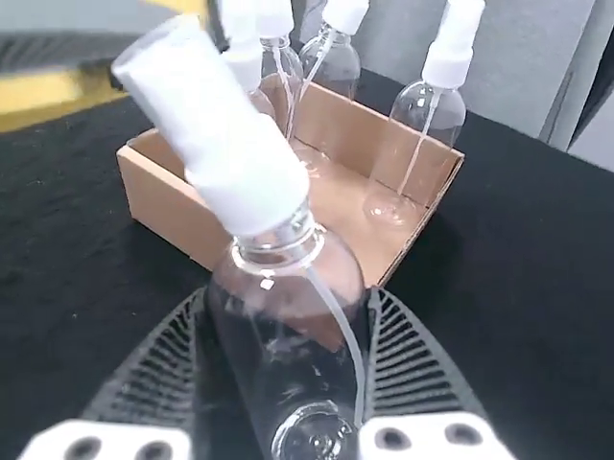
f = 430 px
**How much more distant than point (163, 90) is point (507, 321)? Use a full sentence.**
Compared with point (163, 90), point (507, 321) is farther from the lens by 16.9 cm.

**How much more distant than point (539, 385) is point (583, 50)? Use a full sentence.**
Compared with point (539, 385), point (583, 50) is farther from the lens by 33.6 cm.

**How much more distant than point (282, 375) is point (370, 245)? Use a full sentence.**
Compared with point (282, 375), point (370, 245) is farther from the lens by 16.2 cm.

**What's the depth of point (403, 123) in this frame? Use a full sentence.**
The distance from the camera to point (403, 123) is 25.0 cm.

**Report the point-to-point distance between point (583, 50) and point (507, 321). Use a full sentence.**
Point (583, 50) and point (507, 321) sit about 48.8 cm from each other.

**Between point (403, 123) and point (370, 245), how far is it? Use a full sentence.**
The distance of point (370, 245) from point (403, 123) is about 7.8 cm.

